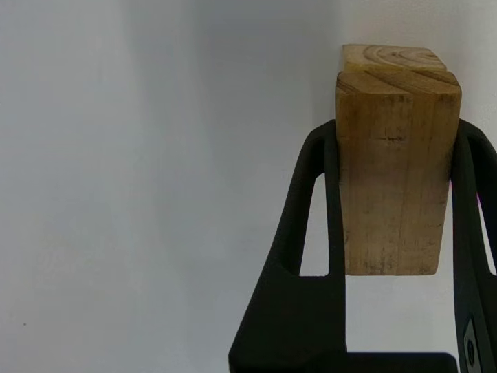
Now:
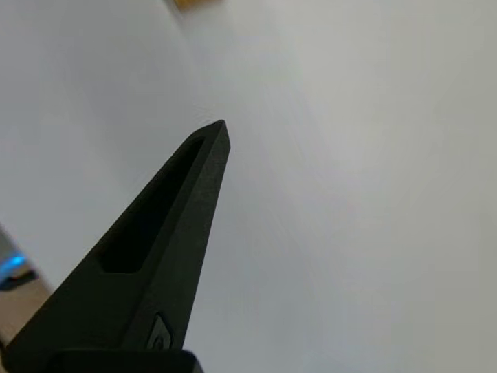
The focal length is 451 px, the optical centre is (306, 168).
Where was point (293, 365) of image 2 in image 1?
out of view
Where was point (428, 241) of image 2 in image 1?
out of view
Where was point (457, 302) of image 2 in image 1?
out of view
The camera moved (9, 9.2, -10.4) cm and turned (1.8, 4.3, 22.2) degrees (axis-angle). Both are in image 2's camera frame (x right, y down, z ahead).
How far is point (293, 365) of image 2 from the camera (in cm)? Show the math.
Same point in image 1: out of view, so can't triangulate
Depth by eye ≈ 45.5 cm
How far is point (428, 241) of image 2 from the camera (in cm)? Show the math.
Same point in image 1: out of view, so can't triangulate
Depth by eye ≈ 49.2 cm
